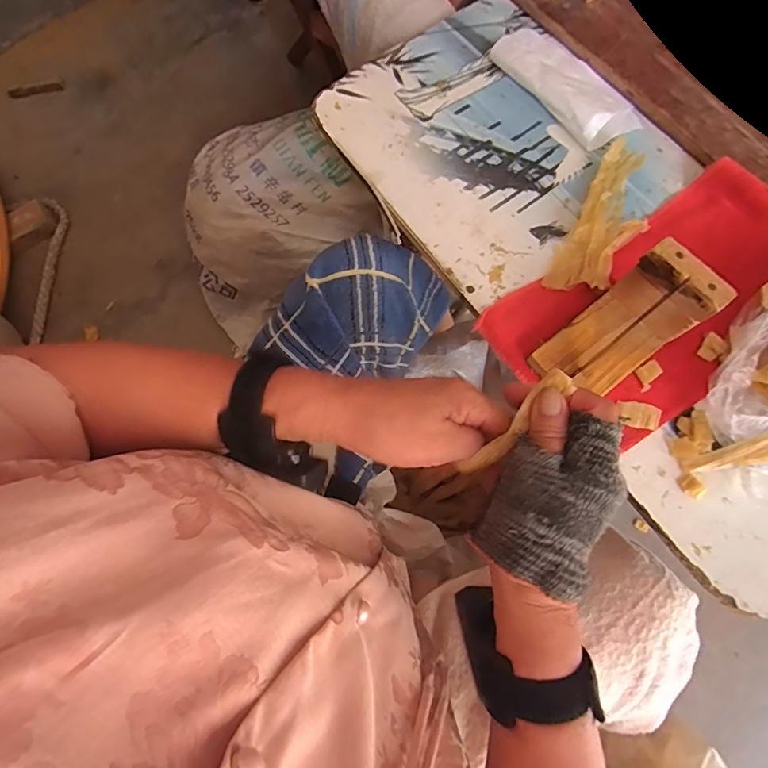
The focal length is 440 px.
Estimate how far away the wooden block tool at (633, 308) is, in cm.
32.5
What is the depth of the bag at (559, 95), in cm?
43.9
